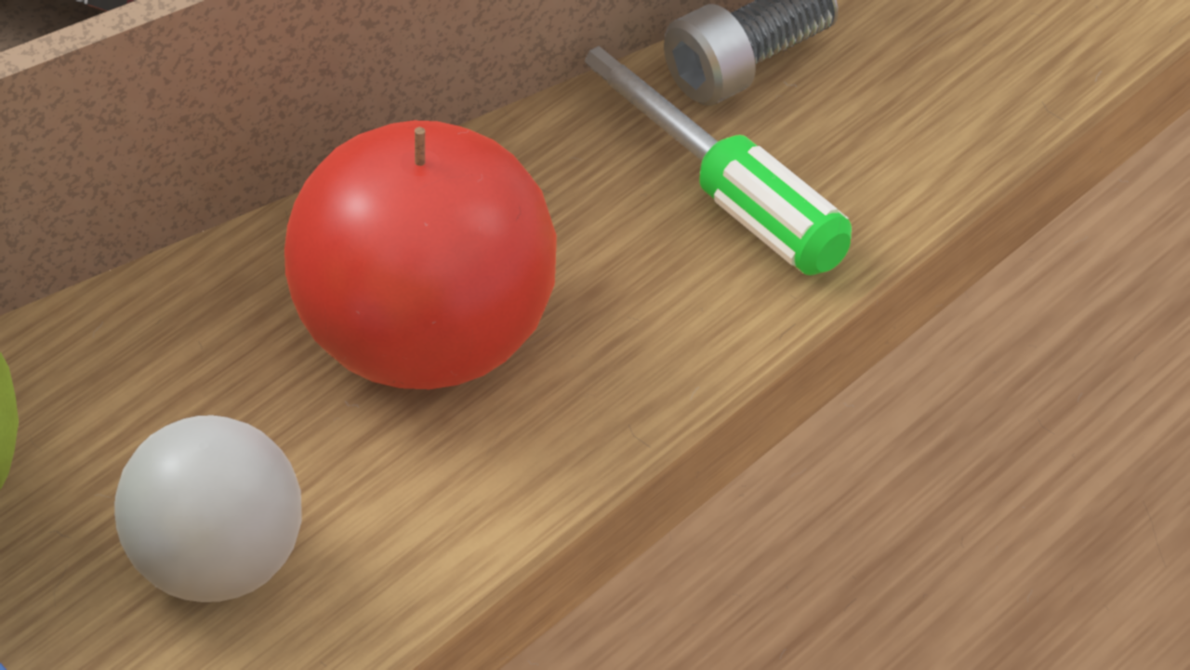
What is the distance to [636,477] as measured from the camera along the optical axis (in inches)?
32.90

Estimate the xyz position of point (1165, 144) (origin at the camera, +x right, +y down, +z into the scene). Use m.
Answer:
(0.307, -0.102, 1.864)

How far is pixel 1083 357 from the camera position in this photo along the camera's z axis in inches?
68.88

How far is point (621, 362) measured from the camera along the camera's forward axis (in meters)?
0.862

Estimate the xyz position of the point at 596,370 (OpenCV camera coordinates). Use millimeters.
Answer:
(0, 9, 860)

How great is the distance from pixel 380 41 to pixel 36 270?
10.5 cm

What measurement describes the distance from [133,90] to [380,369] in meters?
0.093

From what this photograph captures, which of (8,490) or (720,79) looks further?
(720,79)

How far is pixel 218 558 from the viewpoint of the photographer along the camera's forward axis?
0.778 m

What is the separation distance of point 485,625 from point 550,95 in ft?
0.590

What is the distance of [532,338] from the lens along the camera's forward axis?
86.8 centimetres

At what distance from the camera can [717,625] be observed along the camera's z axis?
1.620 metres

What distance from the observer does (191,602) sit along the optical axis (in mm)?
804

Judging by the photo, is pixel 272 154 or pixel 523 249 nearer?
pixel 523 249

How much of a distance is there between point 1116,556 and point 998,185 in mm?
772

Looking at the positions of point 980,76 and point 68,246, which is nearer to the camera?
point 68,246

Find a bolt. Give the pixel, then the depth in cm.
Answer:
[737, 43], 91.6 cm

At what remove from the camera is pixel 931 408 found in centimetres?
172.2
